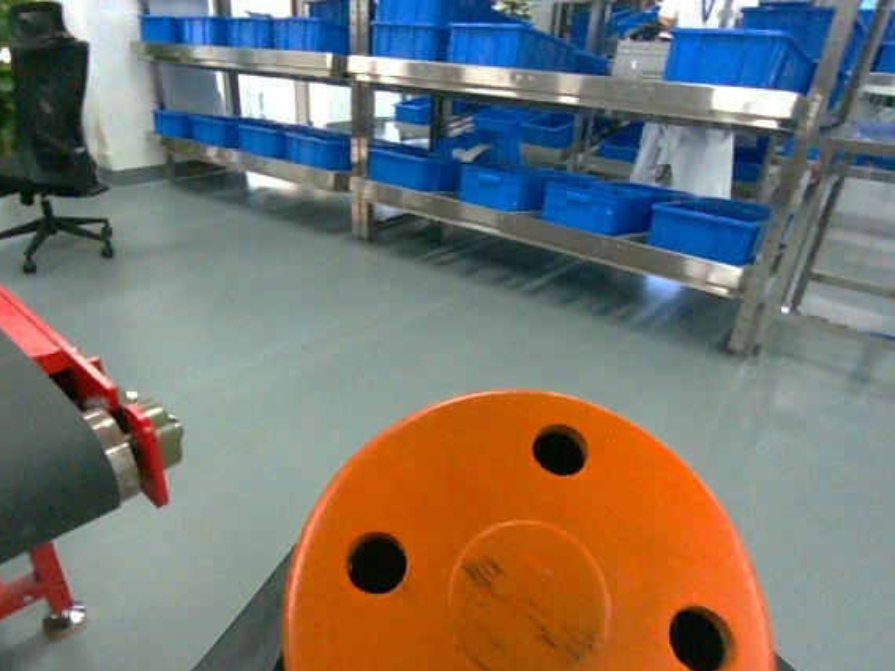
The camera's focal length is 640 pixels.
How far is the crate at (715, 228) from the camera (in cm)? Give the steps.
Actual size: about 35.8 cm
Opposite edges: (654, 217), (759, 237)
Size in the image = sqrt((759 - 654)^2 + (237 - 217)^2) = 107 px
Distance from the camera = focal length * actual size / size in the image = 640 * 35.8 / 107 = 214.1 cm
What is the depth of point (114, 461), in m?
0.517
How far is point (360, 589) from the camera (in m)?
0.072
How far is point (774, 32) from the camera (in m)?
1.876
